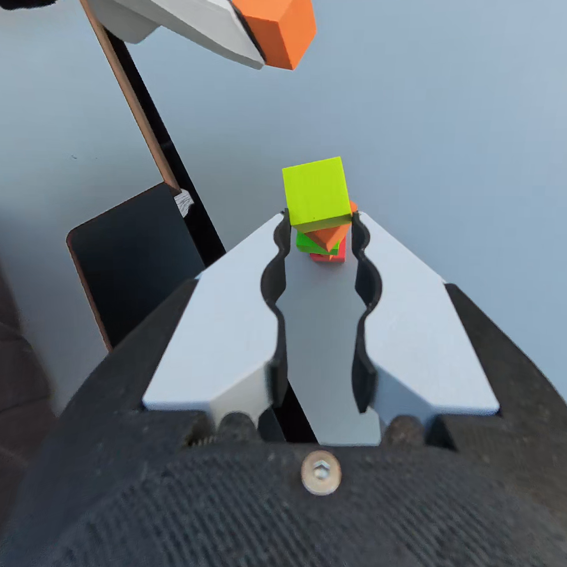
[request] Need the closer of the spot at x=418, y=444 and the spot at x=10, y=377 to the camera.
[reply] The spot at x=418, y=444 is the nearer one.
[request] Tell me the distance between the camera and the spot at x=512, y=162.
[reply] About 23.5 centimetres.
[request] Judge whether the spot at x=214, y=349 lies more than 5 centimetres away from the camera. (yes/no)
[reply] yes
[request] depth from camera for the spot at x=292, y=362
[reply] About 26.1 centimetres.
[request] Estimate depth: the spot at x=175, y=85.
[reply] The camera is 29.2 centimetres from the spot at x=175, y=85.
